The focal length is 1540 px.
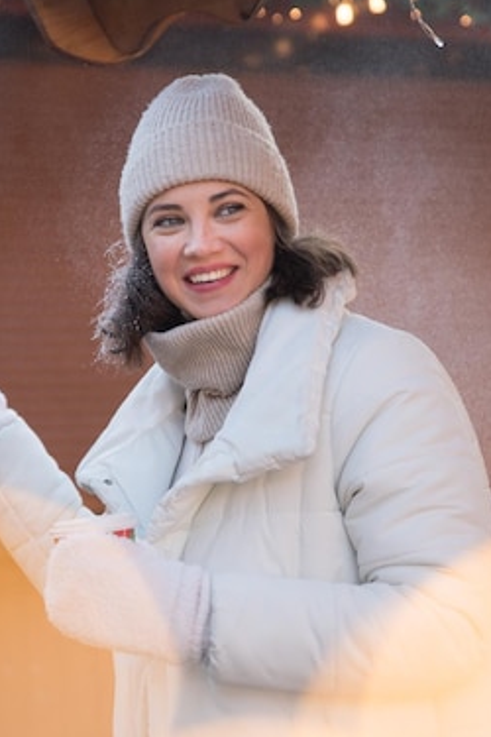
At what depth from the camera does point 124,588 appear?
2031mm

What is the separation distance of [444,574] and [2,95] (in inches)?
141

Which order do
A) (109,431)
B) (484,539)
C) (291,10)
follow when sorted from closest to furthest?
1. (484,539)
2. (109,431)
3. (291,10)

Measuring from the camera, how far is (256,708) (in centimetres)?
207

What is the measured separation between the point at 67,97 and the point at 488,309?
1718 mm

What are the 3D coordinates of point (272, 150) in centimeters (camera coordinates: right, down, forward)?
(4, -34, 242)

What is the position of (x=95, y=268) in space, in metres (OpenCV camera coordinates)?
(-0.52, -0.35, 5.37)

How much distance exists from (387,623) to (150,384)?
745 mm

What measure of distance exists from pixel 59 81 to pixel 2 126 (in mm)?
256

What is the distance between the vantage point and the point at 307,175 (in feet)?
18.1

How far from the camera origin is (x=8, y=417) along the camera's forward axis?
2490mm

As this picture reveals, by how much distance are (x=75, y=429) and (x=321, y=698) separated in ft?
11.0

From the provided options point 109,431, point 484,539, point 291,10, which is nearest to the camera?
point 484,539

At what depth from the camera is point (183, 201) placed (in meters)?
2.38

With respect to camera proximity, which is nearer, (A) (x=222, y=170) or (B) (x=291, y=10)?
(A) (x=222, y=170)

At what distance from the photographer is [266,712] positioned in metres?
2.06

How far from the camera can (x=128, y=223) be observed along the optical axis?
2479 mm

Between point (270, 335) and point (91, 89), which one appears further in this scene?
point (91, 89)

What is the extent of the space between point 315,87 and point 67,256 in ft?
3.52

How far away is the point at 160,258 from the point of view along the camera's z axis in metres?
2.39

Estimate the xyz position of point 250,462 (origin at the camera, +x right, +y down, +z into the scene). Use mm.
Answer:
(7, 128, 2091)

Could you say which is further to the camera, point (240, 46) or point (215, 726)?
point (240, 46)

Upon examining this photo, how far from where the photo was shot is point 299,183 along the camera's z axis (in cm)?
553
